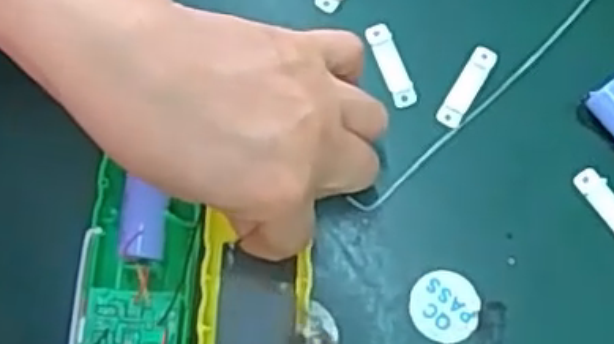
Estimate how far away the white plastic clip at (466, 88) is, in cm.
39.9
